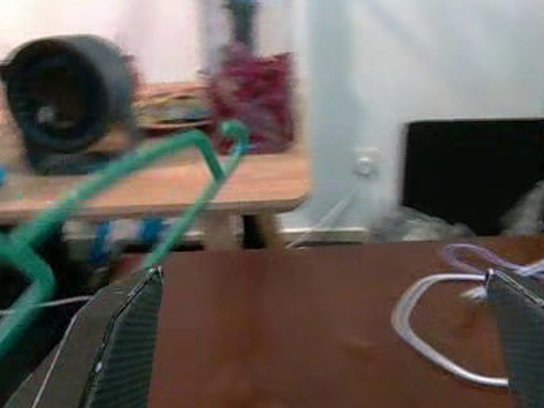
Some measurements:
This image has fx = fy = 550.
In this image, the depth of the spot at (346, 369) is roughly 345 mm.
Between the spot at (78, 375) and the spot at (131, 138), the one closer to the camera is the spot at (78, 375).
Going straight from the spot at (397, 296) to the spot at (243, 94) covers 421 mm.
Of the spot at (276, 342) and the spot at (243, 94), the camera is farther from the spot at (243, 94).
